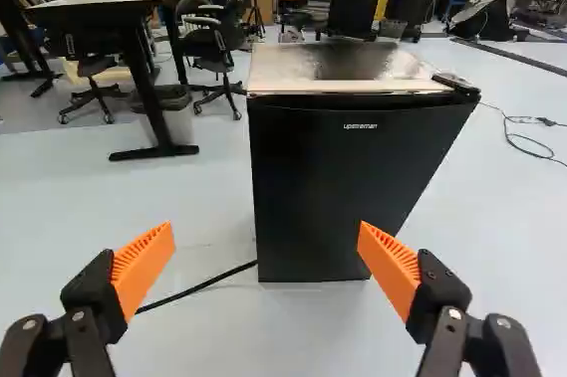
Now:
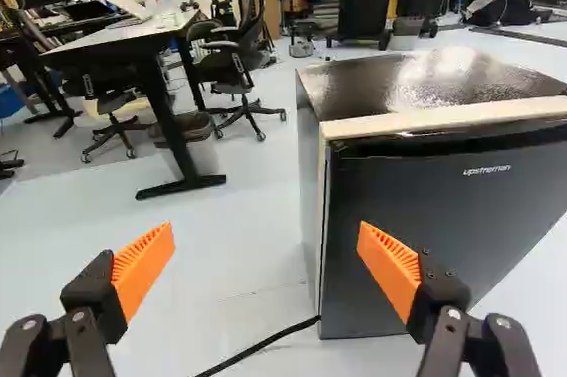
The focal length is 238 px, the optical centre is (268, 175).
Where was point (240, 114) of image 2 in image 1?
[220, 93]
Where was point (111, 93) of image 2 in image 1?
[92, 56]
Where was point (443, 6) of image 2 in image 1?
[428, 14]
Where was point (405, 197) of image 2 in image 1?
[307, 145]
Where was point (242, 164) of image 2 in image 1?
[216, 138]
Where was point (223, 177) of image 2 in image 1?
[196, 148]
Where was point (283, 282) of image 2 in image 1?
[236, 238]
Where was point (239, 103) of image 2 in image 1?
[221, 82]
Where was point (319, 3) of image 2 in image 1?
out of view
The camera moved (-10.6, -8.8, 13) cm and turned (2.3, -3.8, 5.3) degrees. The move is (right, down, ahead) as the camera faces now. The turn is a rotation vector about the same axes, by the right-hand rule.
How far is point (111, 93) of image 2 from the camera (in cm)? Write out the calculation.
Same point in image 1: (92, 56)
Lens distortion: small
Without the rotation = (92, 56) rotated by (-2.3, 3.8, -5.3) degrees = (109, 88)
Disparity in y = 88 - 93 = -5 px, too small to triangulate
Depth by eye ≈ 158.0 cm
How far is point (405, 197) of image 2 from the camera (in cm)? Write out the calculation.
Same point in image 1: (307, 145)
Lens distortion: small
Without the rotation = (307, 145) rotated by (-2.3, 3.8, -5.3) degrees = (321, 150)
Disparity in x = 321 - 405 = -84 px
Pixels from centre = 321 - 268 = 53 px
Depth = (focal length × move right - pixels from centre × move ahead) / disparity = (238 × (-10.6) - 53 × 13) / (-84) = (-2522.8 - 689) / (-84) = -3211.8 / (-84) = 38.2 cm
